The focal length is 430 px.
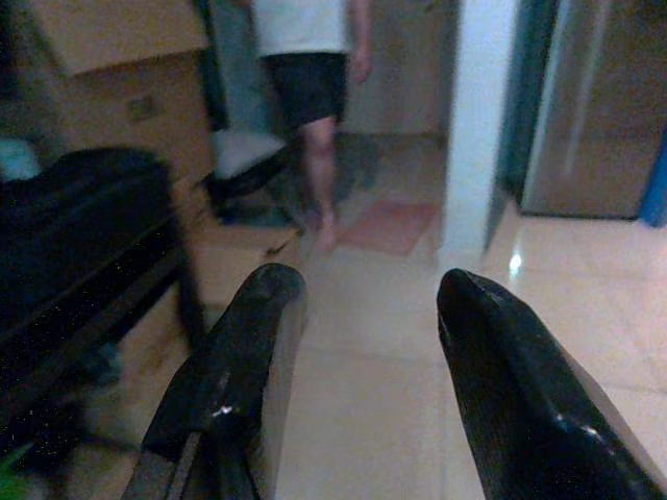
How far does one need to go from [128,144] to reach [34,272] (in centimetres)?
48.7

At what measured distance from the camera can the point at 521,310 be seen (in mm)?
75

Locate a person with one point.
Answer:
[307, 94]

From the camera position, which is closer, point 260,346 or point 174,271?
point 260,346

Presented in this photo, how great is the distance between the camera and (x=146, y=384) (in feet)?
2.594

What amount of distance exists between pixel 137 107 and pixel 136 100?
15 millimetres

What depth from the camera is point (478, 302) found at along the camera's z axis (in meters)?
0.081

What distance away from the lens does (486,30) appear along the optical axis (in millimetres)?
1091

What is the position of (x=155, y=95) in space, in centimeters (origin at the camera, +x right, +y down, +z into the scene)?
(-41.7, -35.6, 97.5)

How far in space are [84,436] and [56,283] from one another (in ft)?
1.436

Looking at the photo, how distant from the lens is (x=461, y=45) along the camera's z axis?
1.123 metres

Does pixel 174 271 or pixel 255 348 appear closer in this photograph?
pixel 255 348

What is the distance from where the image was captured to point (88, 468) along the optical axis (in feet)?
2.559

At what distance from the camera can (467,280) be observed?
0.095m

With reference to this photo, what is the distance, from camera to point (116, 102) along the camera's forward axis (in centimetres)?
87.8

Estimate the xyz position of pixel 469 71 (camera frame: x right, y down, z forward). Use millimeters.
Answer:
(358, -484, 1146)

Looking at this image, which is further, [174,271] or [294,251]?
[294,251]

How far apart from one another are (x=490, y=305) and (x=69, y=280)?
61.4 cm
